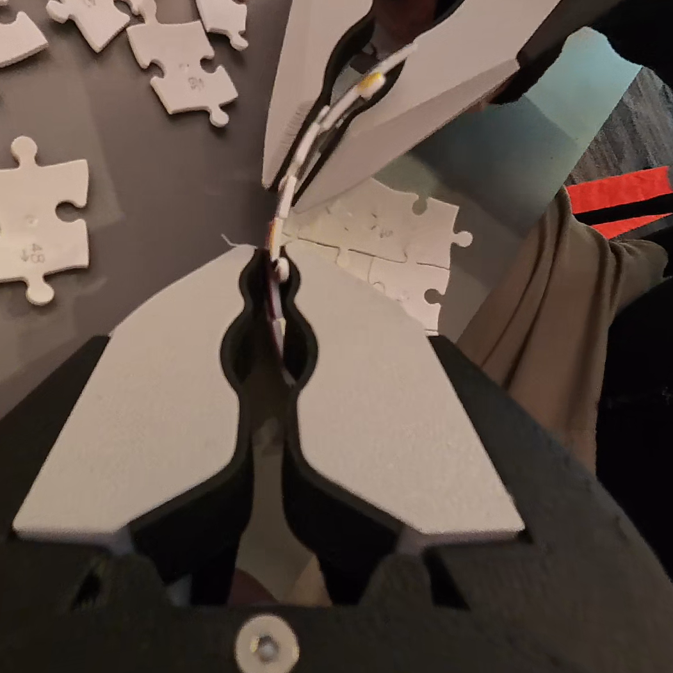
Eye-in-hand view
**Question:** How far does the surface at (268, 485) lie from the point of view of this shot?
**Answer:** 15.4cm

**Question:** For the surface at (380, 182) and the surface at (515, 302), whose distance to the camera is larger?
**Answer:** the surface at (515, 302)

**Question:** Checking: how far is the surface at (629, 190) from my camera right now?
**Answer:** 151.5cm

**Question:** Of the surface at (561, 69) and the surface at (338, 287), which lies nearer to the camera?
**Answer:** the surface at (338, 287)

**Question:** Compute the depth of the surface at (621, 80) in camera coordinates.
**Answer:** 42.1cm

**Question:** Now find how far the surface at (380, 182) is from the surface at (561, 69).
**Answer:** 22.2cm

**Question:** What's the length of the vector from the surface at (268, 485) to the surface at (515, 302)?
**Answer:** 23.4cm

